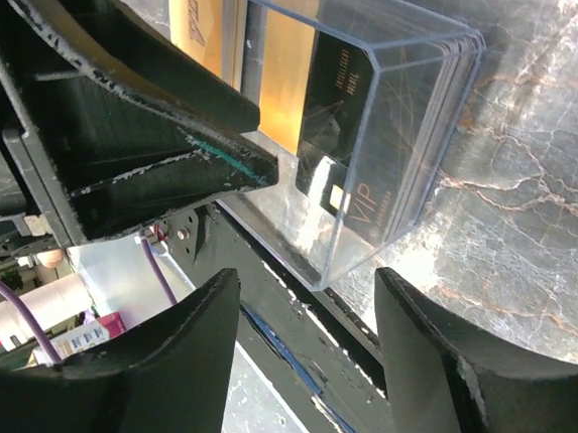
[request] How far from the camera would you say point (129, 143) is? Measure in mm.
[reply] 157 mm
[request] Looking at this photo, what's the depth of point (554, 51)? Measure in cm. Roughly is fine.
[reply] 13 cm
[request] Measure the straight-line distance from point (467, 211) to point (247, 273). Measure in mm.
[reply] 198 mm
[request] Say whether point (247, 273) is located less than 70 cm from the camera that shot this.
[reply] yes
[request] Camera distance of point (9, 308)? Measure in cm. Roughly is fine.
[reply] 80 cm
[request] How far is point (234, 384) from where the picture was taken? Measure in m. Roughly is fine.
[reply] 0.44 m
